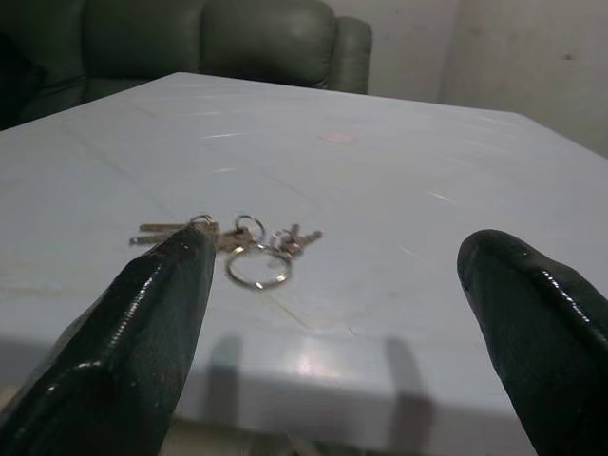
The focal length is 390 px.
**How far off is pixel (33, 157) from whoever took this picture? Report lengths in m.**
Around 0.365 m.

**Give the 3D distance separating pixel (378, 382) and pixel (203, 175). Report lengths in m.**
They're about 0.255 m apart.

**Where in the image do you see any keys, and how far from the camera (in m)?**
(235, 243), 0.259 m

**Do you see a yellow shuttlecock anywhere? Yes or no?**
no

